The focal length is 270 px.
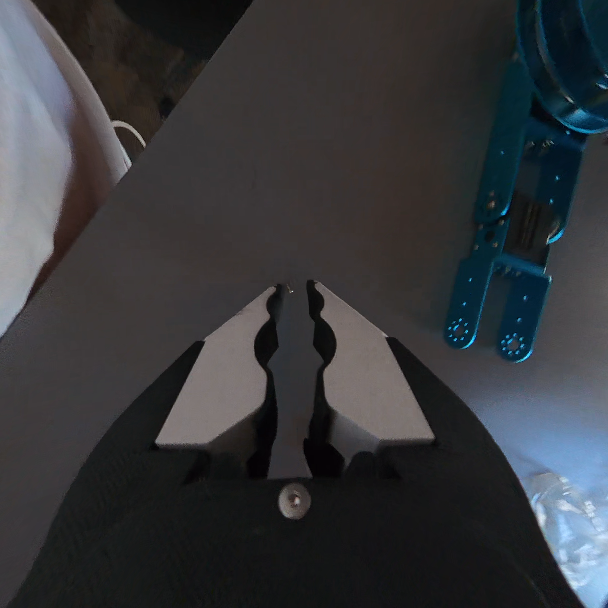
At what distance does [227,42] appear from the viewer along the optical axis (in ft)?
0.496

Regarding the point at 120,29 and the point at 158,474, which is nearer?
the point at 158,474

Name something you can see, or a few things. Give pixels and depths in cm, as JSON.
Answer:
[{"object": "tiny pale screw", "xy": [291, 291], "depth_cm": 17.1}, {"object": "blue metal servo bracket", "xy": [505, 267], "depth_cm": 19.0}]

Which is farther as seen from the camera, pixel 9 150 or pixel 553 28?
pixel 553 28

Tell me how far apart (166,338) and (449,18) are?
27.3 centimetres

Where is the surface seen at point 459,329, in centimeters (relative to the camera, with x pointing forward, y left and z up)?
(19.2, -10.9, -1.8)

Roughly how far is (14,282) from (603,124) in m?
0.347

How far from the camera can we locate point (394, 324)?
0.193 metres

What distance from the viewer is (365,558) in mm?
42

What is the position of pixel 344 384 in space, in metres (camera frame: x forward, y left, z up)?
(0.078, -0.012, -0.023)

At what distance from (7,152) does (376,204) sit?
0.596 feet

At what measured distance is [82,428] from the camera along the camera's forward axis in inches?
5.63

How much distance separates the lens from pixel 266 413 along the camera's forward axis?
71 mm

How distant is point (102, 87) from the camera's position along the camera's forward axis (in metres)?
0.988

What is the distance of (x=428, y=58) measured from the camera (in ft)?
0.607

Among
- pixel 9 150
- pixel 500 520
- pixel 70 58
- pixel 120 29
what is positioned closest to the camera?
pixel 500 520

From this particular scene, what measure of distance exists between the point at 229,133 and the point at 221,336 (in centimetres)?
12.2

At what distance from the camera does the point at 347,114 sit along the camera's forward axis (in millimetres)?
173
